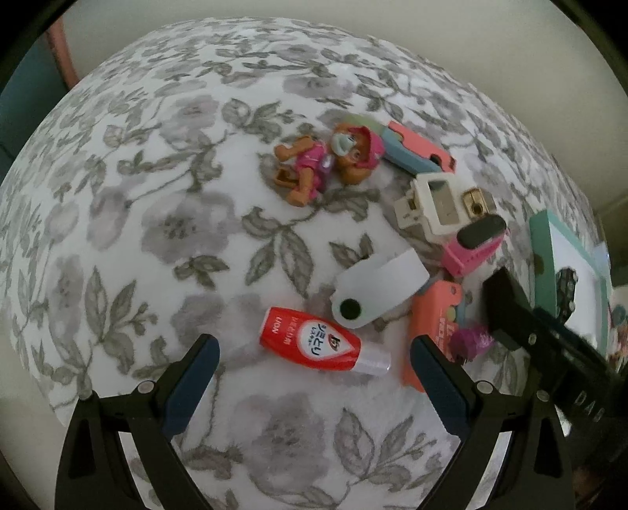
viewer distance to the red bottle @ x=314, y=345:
11.7 centimetres
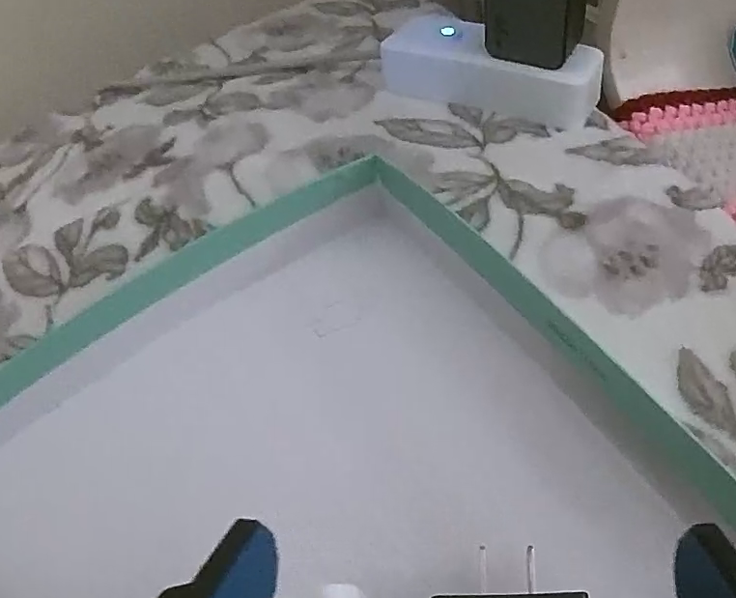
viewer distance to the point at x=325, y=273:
23.2 centimetres
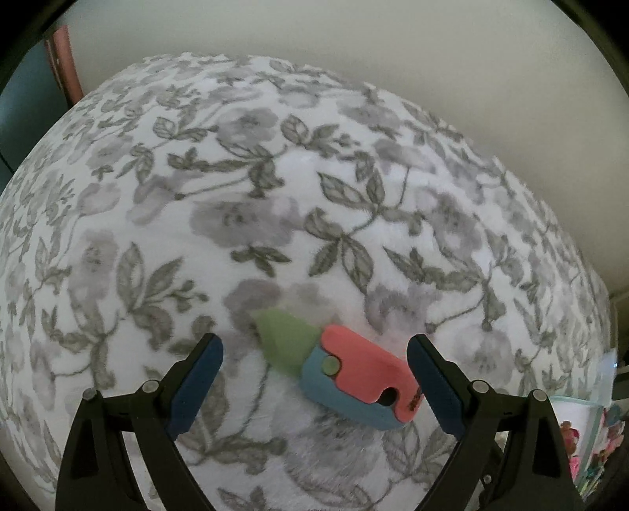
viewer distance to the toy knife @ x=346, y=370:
11.6 centimetres
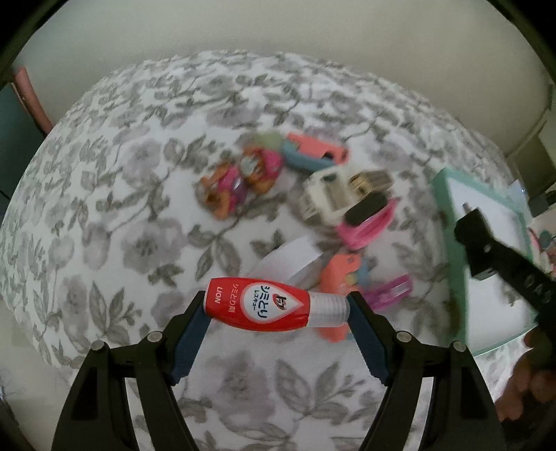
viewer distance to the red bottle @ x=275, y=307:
9.8 centimetres
